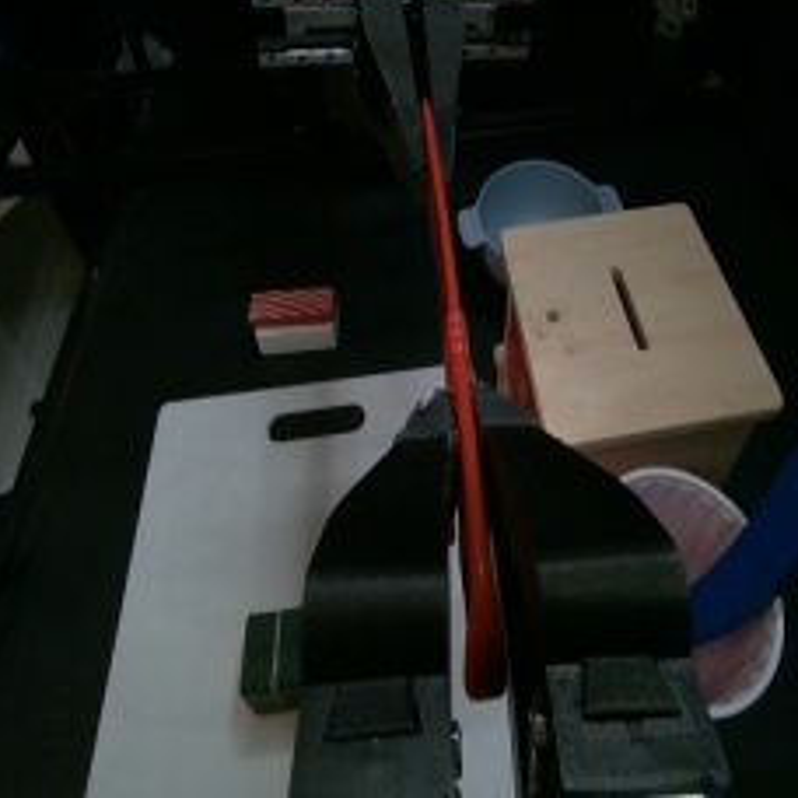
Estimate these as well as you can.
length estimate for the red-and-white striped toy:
75 millimeters.
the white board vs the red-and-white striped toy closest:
The white board.
